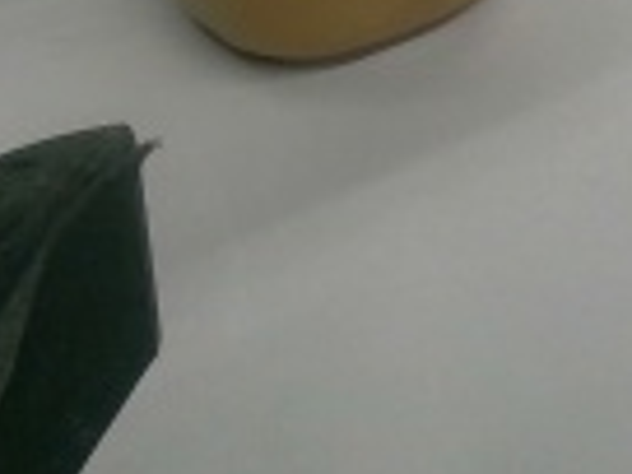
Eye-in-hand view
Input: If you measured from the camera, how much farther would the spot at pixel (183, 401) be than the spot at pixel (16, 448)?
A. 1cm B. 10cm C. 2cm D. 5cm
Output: B
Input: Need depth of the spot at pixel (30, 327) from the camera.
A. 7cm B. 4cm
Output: A
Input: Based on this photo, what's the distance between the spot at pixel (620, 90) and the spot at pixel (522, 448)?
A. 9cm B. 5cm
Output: A
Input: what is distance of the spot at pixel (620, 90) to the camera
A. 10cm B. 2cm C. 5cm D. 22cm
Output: D
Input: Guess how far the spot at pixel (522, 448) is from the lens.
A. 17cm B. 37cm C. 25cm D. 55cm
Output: A
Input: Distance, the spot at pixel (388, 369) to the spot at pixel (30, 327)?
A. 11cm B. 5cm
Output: A
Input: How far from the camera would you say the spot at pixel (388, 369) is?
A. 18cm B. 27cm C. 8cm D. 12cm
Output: A
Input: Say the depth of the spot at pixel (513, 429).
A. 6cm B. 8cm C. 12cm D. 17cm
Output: D
